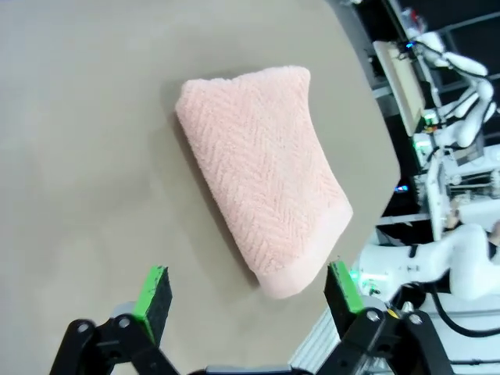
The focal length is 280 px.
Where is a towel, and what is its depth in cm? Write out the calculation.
Pixel: (261, 176)
Endpoints: (237, 76), (304, 288)
Apparent span = √((304 - 237)² + (288 - 76)²) = 222 px
True span ≈ 24.7 cm
Depth = focal length × true span / apparent span = 280 × 24.7 / 222 = 31.2 cm
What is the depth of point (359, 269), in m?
0.789
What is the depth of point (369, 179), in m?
0.628
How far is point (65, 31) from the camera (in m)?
0.217
